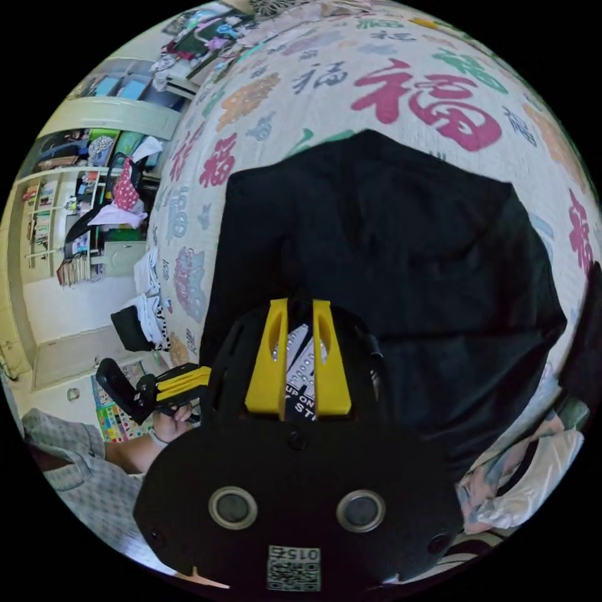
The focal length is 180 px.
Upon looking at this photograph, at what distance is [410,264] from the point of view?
134 millimetres

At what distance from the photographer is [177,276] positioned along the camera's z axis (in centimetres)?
36.3

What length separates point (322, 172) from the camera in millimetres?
150

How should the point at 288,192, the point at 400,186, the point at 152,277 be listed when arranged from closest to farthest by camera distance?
the point at 400,186 < the point at 288,192 < the point at 152,277

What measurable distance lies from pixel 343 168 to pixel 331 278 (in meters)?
0.113

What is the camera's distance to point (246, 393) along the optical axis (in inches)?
2.48

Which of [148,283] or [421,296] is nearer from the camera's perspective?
[421,296]

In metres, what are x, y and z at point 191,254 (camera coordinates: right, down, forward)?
(-0.231, -0.106, 0.316)

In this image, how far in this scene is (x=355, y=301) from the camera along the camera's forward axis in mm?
164

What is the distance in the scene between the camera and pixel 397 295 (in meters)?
0.144

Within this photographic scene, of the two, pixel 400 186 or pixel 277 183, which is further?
pixel 277 183

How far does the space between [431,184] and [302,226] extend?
0.434ft

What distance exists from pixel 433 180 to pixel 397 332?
0.142m

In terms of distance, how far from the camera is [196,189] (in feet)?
0.932

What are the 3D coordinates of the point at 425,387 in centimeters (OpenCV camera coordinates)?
(12.3, 8.1, 13.9)

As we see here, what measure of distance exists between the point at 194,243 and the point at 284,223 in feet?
0.765

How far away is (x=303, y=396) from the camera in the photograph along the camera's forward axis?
0.213 meters

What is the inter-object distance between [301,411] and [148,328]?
542mm

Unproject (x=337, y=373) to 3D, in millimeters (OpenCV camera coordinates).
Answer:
(15, 28, 71)

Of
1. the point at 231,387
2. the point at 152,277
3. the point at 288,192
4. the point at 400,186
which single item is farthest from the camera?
the point at 152,277

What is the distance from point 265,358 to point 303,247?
13.4 cm

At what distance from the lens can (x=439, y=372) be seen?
131 millimetres

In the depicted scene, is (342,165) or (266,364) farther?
(342,165)
